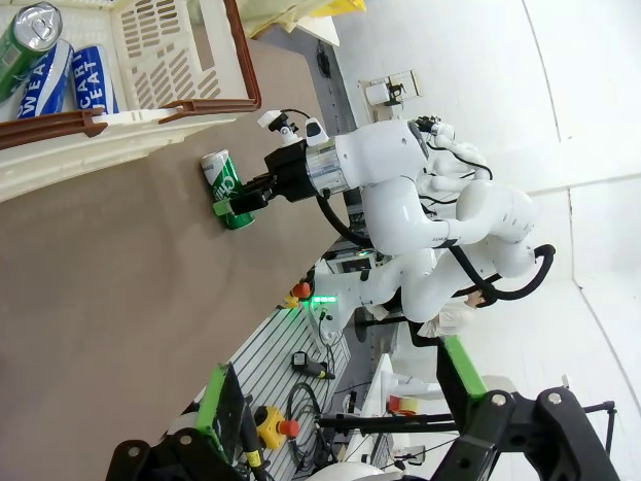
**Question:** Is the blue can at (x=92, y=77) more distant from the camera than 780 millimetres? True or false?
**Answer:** false

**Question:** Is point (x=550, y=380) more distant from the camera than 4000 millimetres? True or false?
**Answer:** false

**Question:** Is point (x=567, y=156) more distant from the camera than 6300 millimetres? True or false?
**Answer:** false

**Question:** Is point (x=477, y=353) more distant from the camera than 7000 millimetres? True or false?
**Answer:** false

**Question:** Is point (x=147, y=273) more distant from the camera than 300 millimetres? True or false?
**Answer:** true

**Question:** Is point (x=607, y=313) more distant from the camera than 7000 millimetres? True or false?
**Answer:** false

